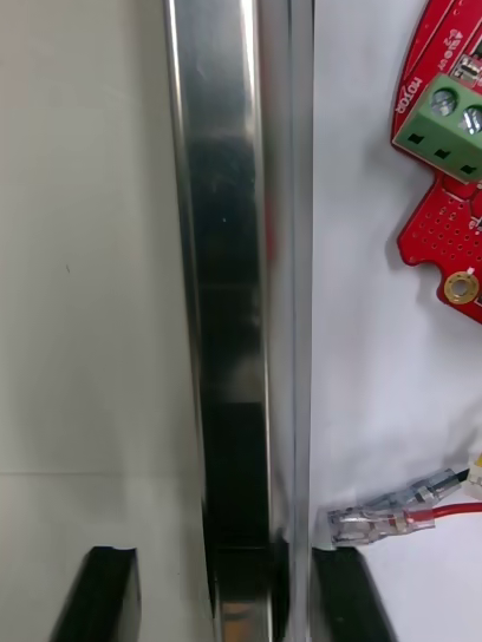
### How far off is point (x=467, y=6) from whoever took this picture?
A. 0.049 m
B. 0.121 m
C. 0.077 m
C

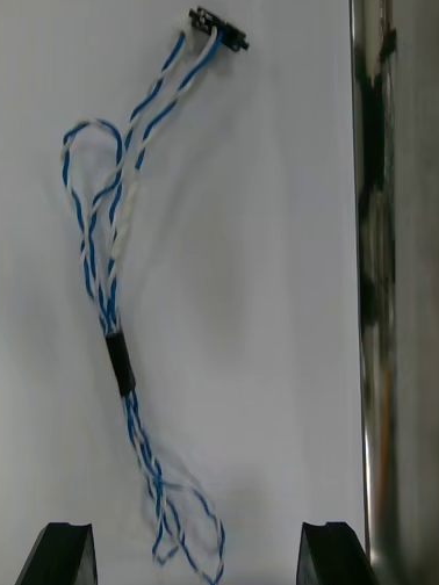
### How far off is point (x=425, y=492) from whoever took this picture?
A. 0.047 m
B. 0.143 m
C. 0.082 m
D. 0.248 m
B

